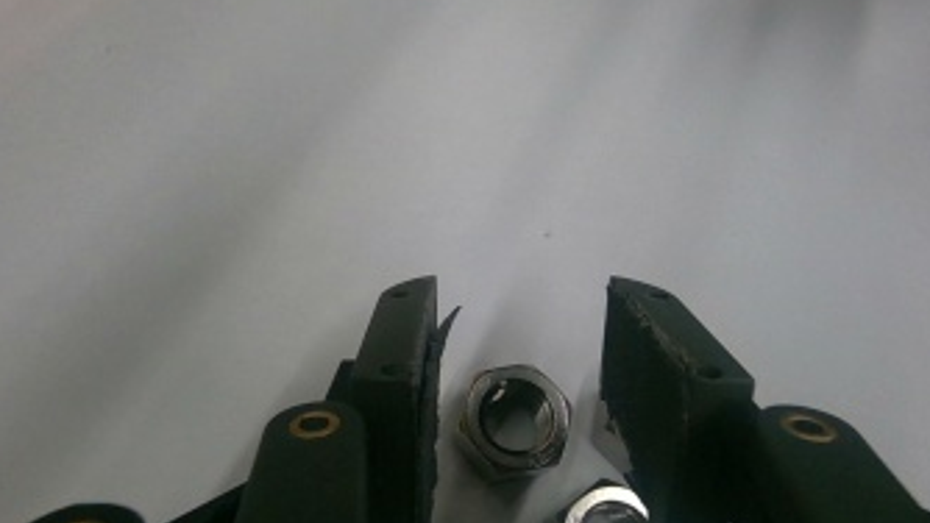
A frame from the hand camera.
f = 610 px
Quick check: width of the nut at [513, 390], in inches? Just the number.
0.8
